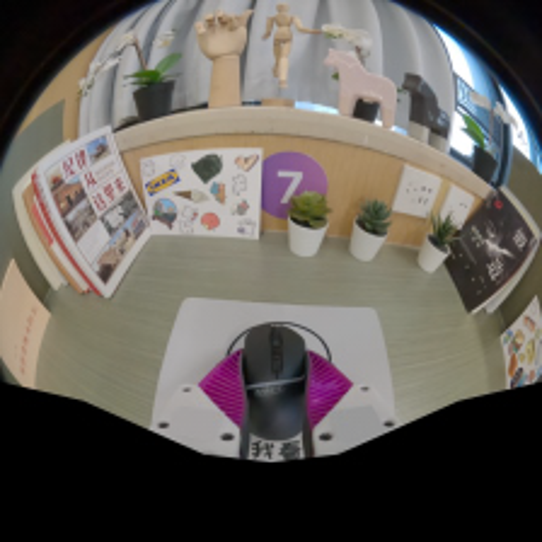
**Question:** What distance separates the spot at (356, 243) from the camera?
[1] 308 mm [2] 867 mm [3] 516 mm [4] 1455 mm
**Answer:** [1]

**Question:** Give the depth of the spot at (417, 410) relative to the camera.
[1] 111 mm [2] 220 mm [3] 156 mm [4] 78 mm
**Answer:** [3]

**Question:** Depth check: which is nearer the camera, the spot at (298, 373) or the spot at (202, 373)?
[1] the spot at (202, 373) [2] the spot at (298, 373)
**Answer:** [2]

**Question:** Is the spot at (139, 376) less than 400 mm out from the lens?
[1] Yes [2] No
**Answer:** [1]

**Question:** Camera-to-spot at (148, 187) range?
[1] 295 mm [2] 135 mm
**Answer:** [1]

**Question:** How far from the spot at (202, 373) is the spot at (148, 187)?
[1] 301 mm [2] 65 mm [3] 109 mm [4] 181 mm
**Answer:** [1]

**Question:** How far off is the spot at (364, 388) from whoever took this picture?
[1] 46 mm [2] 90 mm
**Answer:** [2]

